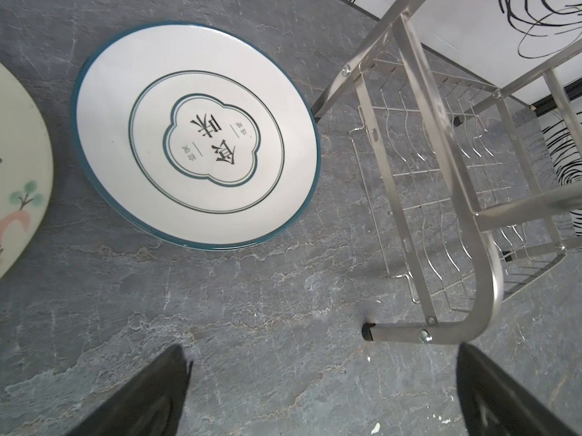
[INFO] TCP aim correction toward the cream printed plate at (198, 147) (centimetres): 10.7 to the left, 0.6 up
[INFO] TCP advance needed to reach the cream printed plate at (198, 147) (centimetres): 18.3
[INFO] side shift to align with the dish rack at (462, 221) (centimetres): 9.3 to the right
